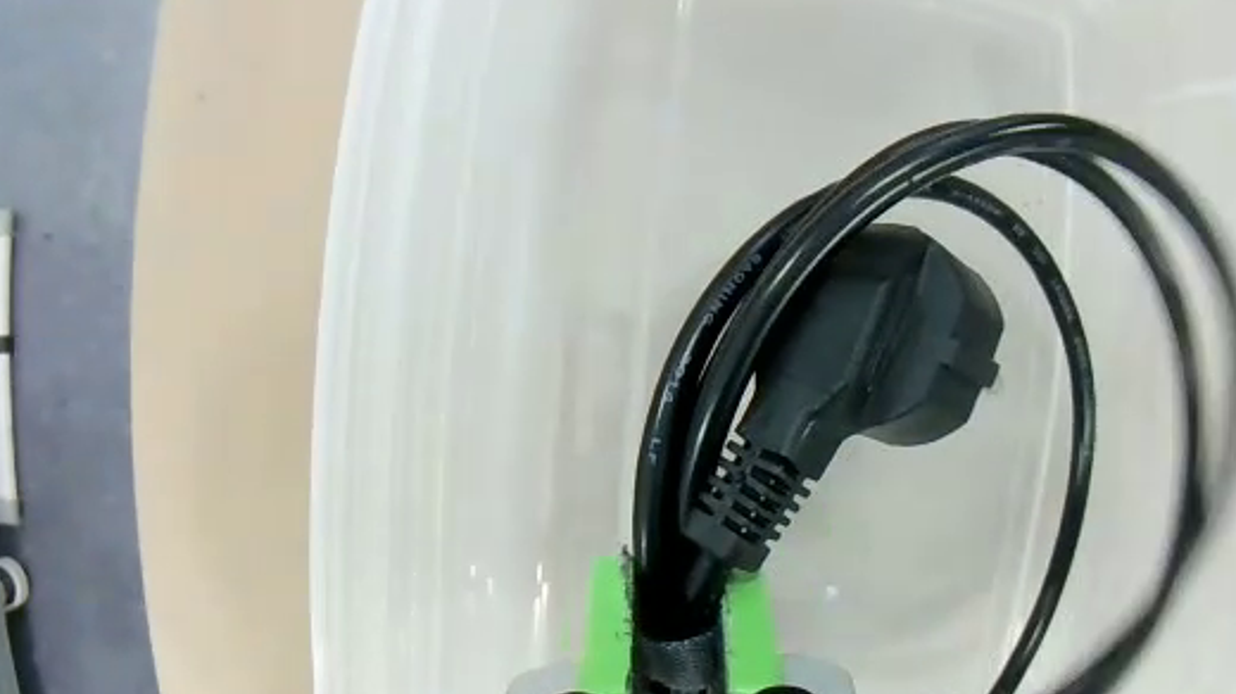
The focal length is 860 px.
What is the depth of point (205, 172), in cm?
23.3
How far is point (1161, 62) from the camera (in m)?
0.215
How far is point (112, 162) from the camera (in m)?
1.072
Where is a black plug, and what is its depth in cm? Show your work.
Pixel: (883, 350)
Edge pixels: (695, 542), (969, 268)
Size in the image = sqrt((969 - 695)**2 + (542 - 268)**2) = 387 px
Actual size ~ 6.2 cm
Depth = focal length * actual size / size in the image = 860 * 6.2 / 387 = 13.8 cm
